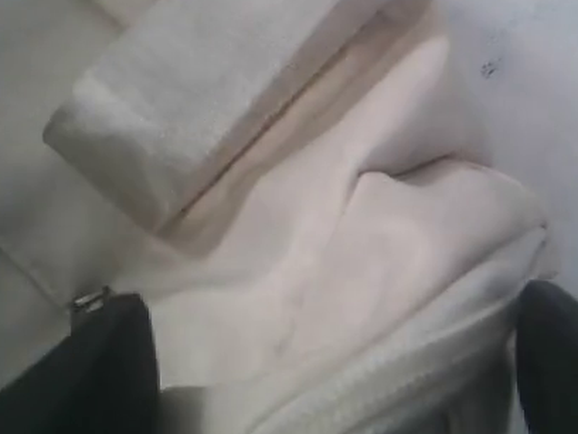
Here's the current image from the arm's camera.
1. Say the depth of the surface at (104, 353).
4.0 inches
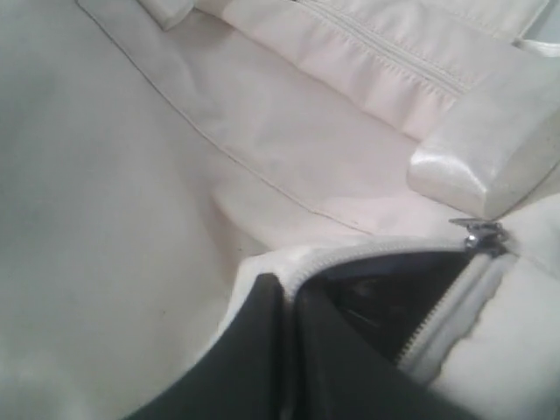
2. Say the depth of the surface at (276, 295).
4.0 inches
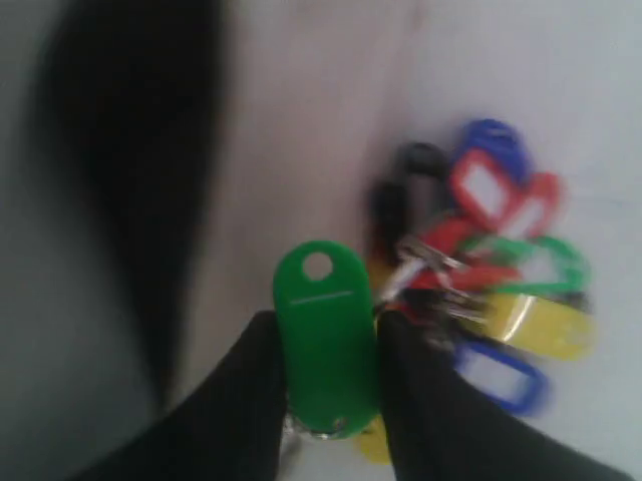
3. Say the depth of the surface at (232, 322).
8.3 inches
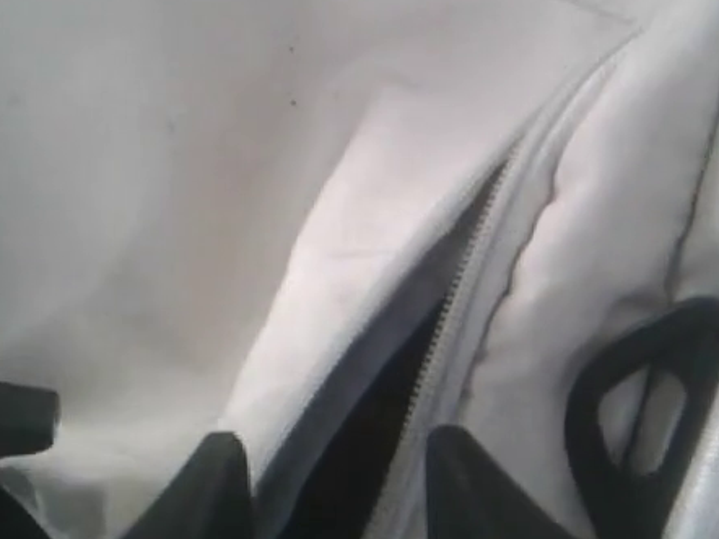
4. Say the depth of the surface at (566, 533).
3.4 inches
